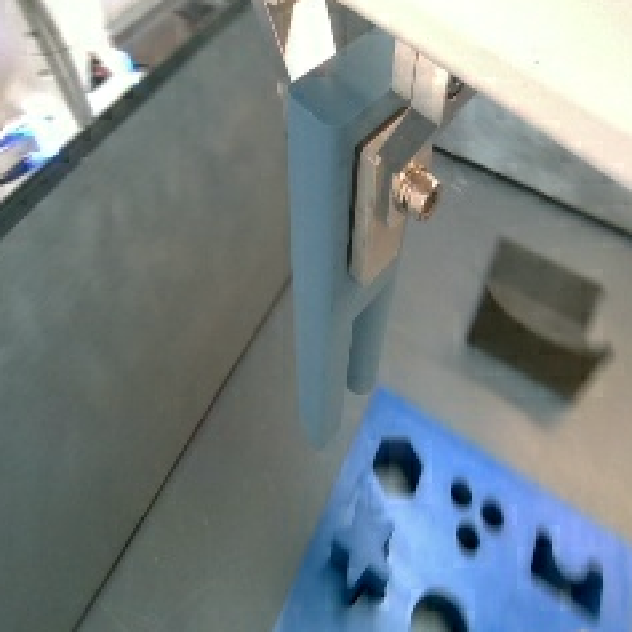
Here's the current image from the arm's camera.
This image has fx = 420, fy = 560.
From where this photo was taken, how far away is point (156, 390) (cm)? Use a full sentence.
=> The camera is separated from point (156, 390) by 39.8 cm.
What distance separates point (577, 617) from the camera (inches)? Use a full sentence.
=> The estimated depth of point (577, 617) from the camera is 12.0 in.
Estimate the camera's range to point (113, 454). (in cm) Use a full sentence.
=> Point (113, 454) sits 37.1 cm from the camera.
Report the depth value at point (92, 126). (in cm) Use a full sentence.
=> In this image, the depth of point (92, 126) is roughly 38.5 cm.
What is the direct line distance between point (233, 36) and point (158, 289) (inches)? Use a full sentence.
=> Point (233, 36) and point (158, 289) sit about 9.4 in from each other.
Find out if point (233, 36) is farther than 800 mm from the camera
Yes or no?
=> no
